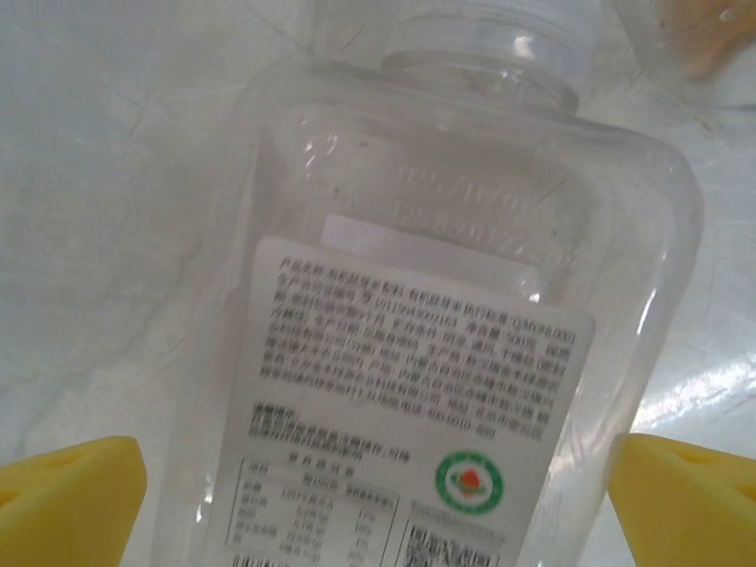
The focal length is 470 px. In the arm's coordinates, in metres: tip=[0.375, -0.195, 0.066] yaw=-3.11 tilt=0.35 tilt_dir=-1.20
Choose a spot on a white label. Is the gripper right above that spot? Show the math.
White label: at (403, 396)
Spot straight below the gripper: (375, 460)
Gap right in the image ~ 0.006 m
Gap up in the image ~ 0.016 m
Image right, in the arm's axes = (cos(yaw), sin(yaw)) = (cos(-3.11), sin(-3.11)) = (-1.000, -0.032)
Image up, in the arm's axes = (-sin(yaw), cos(yaw)) = (0.032, -1.000)
Move = gap right * image right + gap up * image up = 0.006 * (-1.000, -0.032) + 0.016 * (0.032, -1.000) = (-0.005, -0.016) m
Target = tip + move = (0.375, -0.195) + (-0.005, -0.016) = (0.370, -0.211) m
Length of the move = sqrt((-0.005)**2 + (-0.016)**2) = 0.017 m
Lined up (within 0.02 m)? 0.017 < 0.02, so yes
